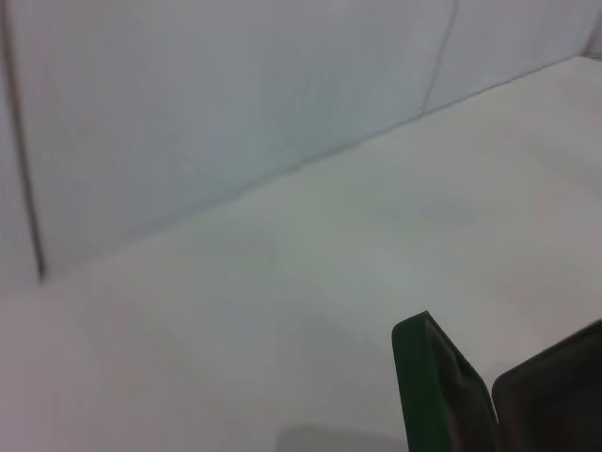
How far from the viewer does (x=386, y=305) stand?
37.4 cm

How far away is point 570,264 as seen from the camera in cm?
43.0

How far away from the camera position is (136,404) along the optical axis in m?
0.303

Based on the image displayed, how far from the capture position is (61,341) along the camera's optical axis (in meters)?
0.334

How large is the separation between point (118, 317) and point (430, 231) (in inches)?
9.41

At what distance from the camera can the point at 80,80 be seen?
302mm

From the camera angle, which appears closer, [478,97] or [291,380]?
[291,380]

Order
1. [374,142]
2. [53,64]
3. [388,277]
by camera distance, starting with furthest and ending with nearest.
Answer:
[374,142] → [388,277] → [53,64]

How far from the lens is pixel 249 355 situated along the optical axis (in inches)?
13.09

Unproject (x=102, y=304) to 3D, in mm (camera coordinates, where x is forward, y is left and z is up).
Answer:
(361, 120, -48)

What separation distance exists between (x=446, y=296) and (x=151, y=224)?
8.15 inches

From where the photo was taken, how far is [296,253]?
41.1cm

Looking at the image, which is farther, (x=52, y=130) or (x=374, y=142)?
(x=374, y=142)

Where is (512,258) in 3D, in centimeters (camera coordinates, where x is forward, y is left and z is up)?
(42.8, -16.1, -2.2)

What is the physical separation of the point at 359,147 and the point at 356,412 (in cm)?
29.0

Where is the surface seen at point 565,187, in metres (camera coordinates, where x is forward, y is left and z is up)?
(0.520, -0.244, 0.037)

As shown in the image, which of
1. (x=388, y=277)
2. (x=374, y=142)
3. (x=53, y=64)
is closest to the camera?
(x=53, y=64)

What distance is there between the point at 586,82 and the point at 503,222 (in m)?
0.357

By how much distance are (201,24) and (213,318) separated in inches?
6.96

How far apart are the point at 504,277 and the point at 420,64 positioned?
0.223m

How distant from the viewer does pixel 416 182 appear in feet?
1.658

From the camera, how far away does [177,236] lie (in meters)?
0.415

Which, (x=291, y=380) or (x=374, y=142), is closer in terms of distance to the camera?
(x=291, y=380)
